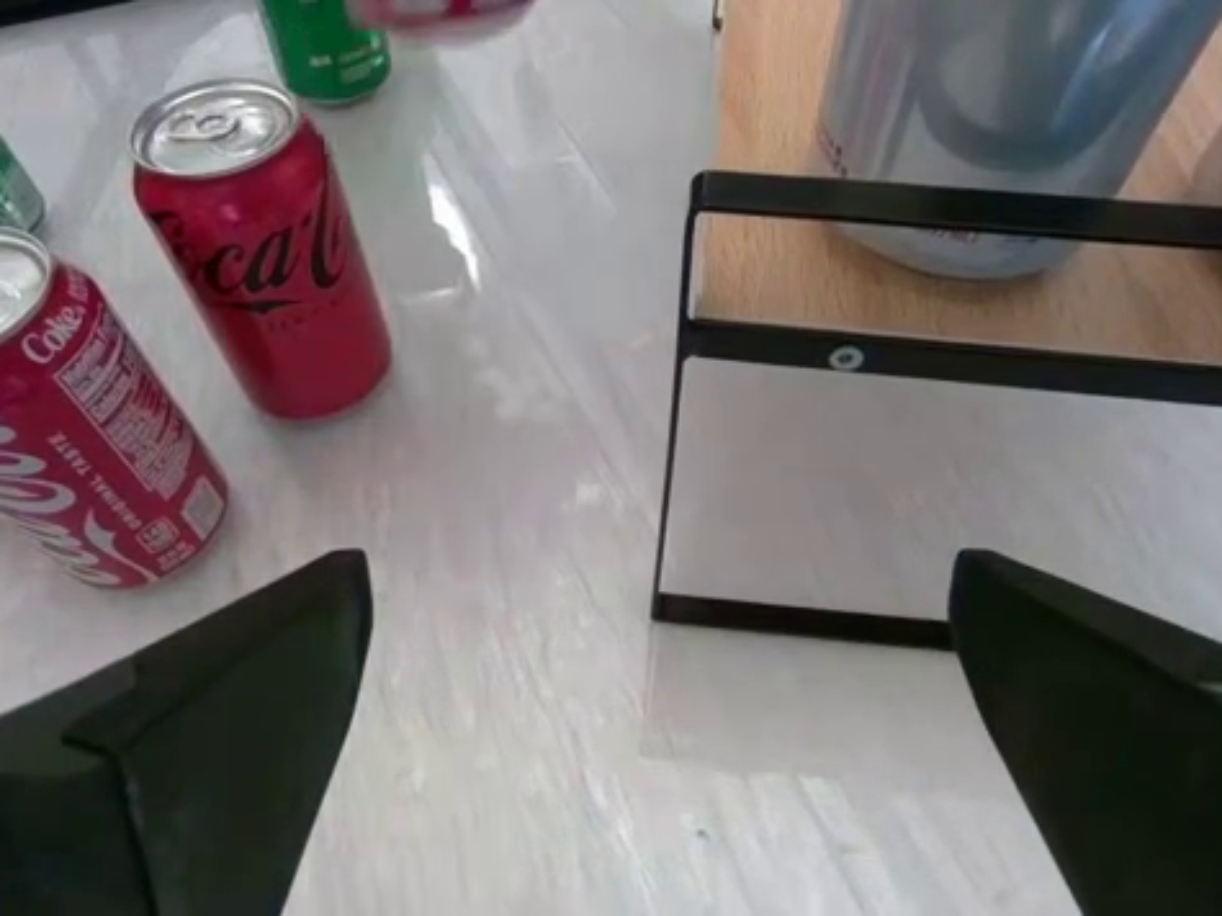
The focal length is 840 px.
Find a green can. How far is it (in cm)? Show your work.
Location: (330, 55)
Edge pixels: (271, 47), (387, 47)
Apparent size = 387 - 271 = 116 px
Real size ≈ 6.2 cm
Depth = focal length · real size / apparent size = 840 · 6.2 / 116 = 44.9 cm
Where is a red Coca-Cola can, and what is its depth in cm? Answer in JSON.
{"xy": [240, 194], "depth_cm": 25.8}
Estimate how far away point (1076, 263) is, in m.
0.184
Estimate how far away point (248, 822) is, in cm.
7.6
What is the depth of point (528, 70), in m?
0.500
